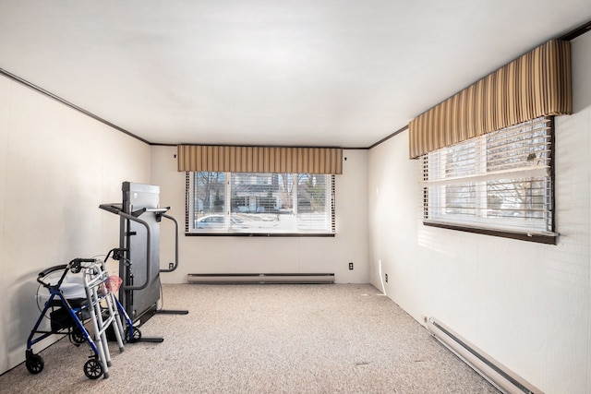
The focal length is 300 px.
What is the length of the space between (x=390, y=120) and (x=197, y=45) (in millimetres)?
2470

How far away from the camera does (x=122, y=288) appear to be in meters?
3.07

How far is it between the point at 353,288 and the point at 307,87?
3.46 metres

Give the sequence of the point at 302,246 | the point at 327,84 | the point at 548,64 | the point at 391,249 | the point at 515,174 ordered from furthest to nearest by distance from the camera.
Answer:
the point at 302,246 > the point at 391,249 > the point at 327,84 > the point at 515,174 > the point at 548,64

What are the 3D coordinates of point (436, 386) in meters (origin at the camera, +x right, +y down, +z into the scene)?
(1.07, 1.43, 2.25)

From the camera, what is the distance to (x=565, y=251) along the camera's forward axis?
179cm

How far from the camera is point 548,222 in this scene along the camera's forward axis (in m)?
1.89

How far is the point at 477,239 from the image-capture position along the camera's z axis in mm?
2547

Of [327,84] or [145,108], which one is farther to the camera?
[145,108]

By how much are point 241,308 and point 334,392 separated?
2.00 m

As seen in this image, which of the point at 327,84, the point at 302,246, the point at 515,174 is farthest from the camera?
the point at 302,246

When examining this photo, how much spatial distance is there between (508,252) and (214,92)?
2747 mm

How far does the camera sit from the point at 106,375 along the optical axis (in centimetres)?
236

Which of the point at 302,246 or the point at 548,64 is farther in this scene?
the point at 302,246

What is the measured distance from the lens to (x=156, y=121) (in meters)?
3.71

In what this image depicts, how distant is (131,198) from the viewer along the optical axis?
3168mm

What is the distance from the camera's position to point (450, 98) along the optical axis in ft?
9.18

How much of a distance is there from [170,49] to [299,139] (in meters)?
2.85

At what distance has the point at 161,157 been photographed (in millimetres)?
5137

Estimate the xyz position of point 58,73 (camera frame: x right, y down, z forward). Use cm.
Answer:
(-187, -98, 235)

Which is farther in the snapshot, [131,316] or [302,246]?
[302,246]

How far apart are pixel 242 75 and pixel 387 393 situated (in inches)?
104

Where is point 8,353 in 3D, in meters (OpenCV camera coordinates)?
(-2.33, 1.28, 2.42)
